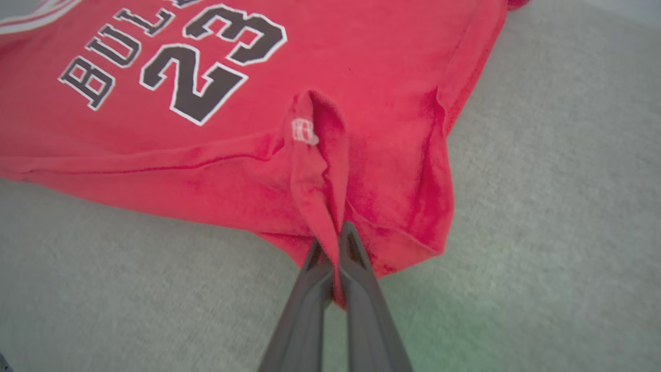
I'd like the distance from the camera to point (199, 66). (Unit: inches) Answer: 6.6 inches
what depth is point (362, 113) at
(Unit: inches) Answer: 5.6 inches
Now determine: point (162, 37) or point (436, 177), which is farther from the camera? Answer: Point (162, 37)
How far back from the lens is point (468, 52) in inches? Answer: 5.8 inches
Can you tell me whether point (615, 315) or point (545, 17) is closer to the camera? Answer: Point (615, 315)
